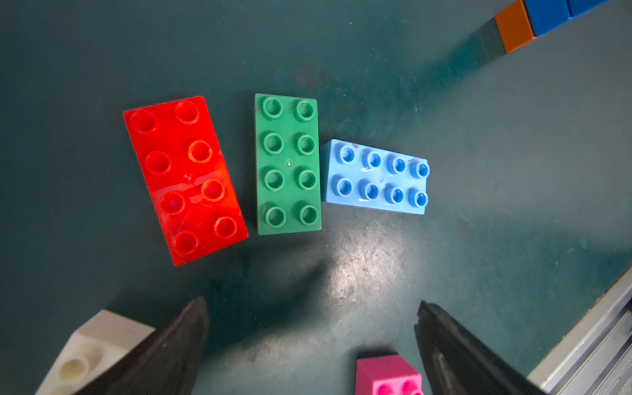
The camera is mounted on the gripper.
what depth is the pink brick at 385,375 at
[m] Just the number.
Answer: 0.118
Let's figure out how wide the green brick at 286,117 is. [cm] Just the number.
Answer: 3.0
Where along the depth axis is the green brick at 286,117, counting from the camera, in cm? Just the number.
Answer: 10.7
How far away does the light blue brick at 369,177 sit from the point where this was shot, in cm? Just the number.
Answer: 12.0
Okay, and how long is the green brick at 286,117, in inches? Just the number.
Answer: 2.4
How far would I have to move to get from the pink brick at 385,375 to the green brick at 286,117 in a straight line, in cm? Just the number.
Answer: 13.6
